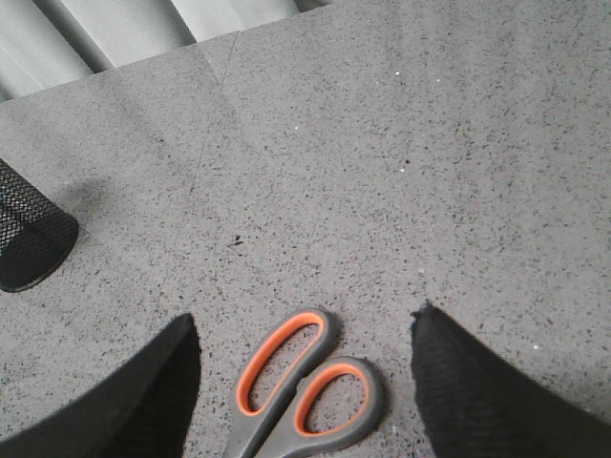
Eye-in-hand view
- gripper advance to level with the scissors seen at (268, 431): 89 mm
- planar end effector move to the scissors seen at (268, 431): left by 20 mm; down by 115 mm
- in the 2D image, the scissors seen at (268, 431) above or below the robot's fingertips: below
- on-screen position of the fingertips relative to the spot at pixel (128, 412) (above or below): above
